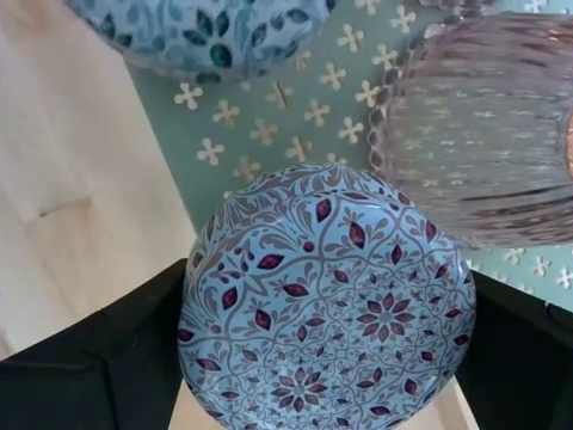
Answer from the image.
Operator: Which has the larger depth value, the spot at x=475, y=233 or the spot at x=152, y=212?
Robot: spot at x=152, y=212
Operator: Need to know the nearer one: the spot at x=67, y=20 or the spot at x=364, y=276.
Robot: spot at x=364, y=276
Operator: Give the range difference of the spot at x=166, y=99 relative to the spot at x=208, y=249. Measure in cm. Digits only.
Robot: 2.7
Operator: From this vantage point, how far off is the spot at x=182, y=244? Measure in cm. Digits only.
Robot: 24.8
Operator: If you stretched a string from the spot at x=208, y=249 straight to the spot at x=364, y=276, how long would it be? Measure in cm. Digits only.
Robot: 3.1
Operator: I'm wondering how far the spot at x=166, y=99 is from the spot at x=182, y=244. Measure in cm. Digits only.
Robot: 15.5
